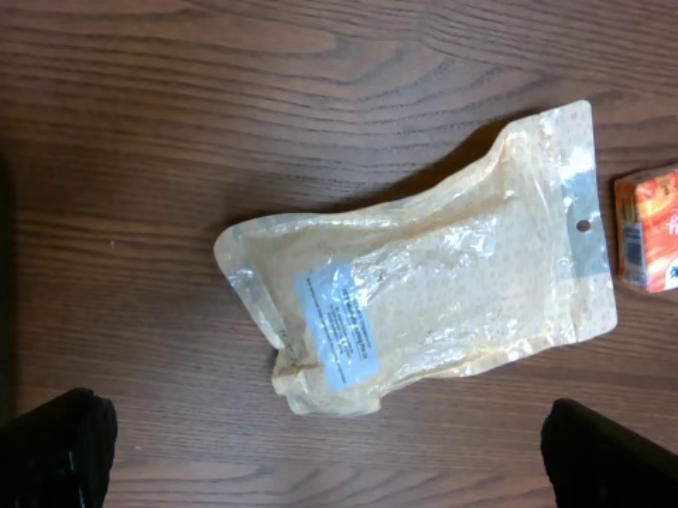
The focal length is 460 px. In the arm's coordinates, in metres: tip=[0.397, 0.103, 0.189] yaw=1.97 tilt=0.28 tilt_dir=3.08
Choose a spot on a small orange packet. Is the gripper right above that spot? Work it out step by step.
Small orange packet: at (665, 196)
Going straight down, the gripper lands at: (284, 254)
Error right in the image: about 0.234 m
Error up in the image: about 0.033 m
Image right, in the arm's axes = (cos(yaw), sin(yaw)) = (cos(1.97), sin(1.97)) = (-0.389, 0.921)
Image up, in the arm's axes = (-sin(yaw), cos(yaw)) = (-0.921, -0.389)
Move = error right * image right + error up * image up = 0.234 * (-0.389, 0.921) + 0.033 * (-0.921, -0.389) = (-0.121, 0.203) m
Goal = tip + move = (0.397, 0.103) + (-0.121, 0.203) = (0.276, 0.306) m
Length of the move = sqrt((-0.121)^2 + 0.203^2) = 0.236 m
Lined up (within 0.02 m)? 0.236 >= 0.02, so no
